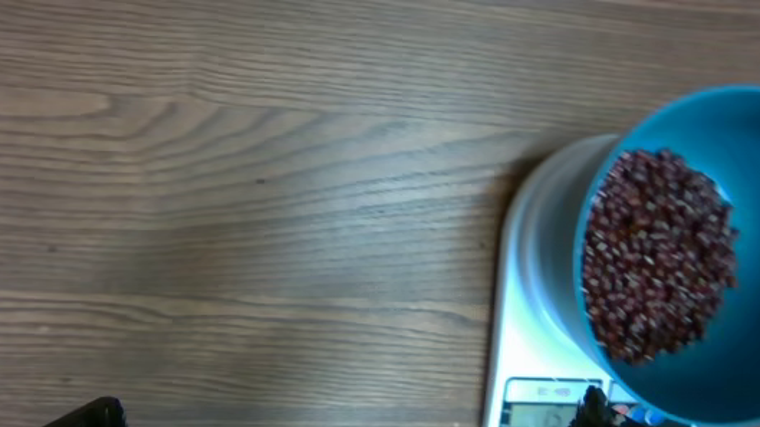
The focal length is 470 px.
The off-center distance of the scale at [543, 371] from the gripper centerline is 12 cm to the right.
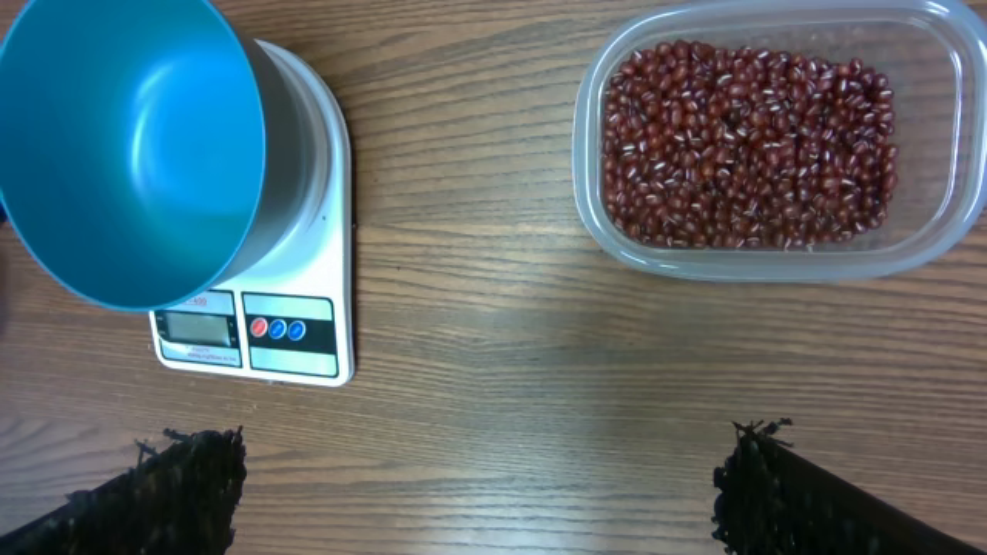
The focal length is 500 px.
The off-center distance of the scale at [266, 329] from the gripper centerline is 15 cm to the left.
